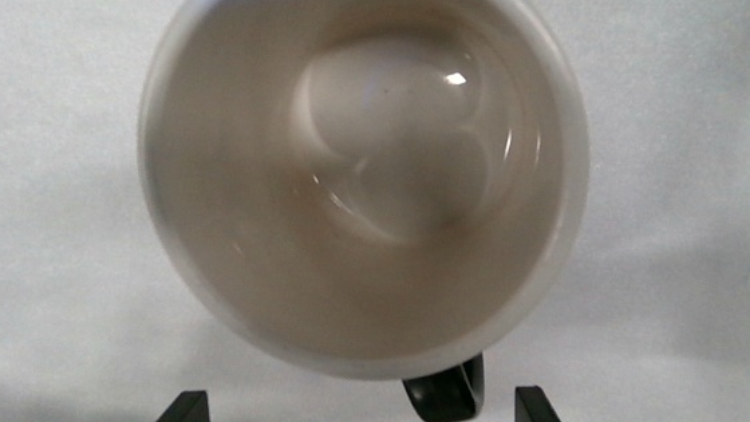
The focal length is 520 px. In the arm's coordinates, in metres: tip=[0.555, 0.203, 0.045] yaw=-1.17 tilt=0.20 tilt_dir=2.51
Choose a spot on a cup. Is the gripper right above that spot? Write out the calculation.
Cup: pixel (363, 144)
Where the gripper would land: (387, 336)
Offset right in the picture: about -0.006 m
Offset up in the picture: about 0.076 m
Picture right, in the arm's axes = (cos(yaw), sin(yaw)) = (cos(-1.17), sin(-1.17)) = (0.390, -0.921)
Picture up, in the arm's axes = (-sin(yaw), cos(yaw)) = (0.921, 0.390)
Move = offset right * picture right + offset up * picture up = -0.006 * (0.390, -0.921) + 0.076 * (0.921, 0.390) = (0.068, 0.035) m
Goal = tip + move = (0.555, 0.203) + (0.068, 0.035) = (0.623, 0.238) m
Distance to move = sqrt(0.068^2 + 0.035^2) = 0.076 m
Lined up (within 0.02 m)? 0.076 >= 0.02, so no
